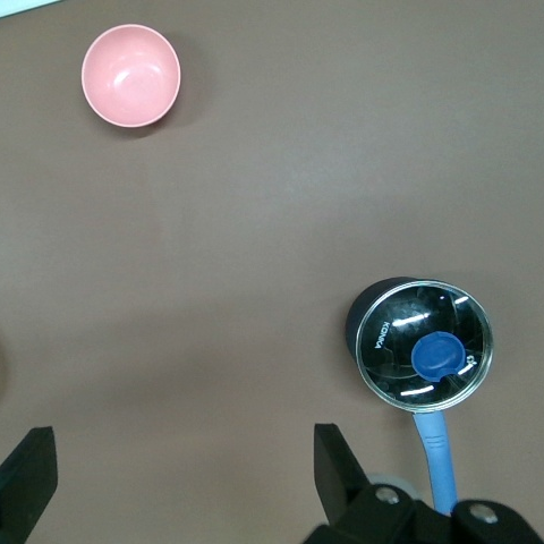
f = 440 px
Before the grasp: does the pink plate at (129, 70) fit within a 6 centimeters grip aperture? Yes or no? no
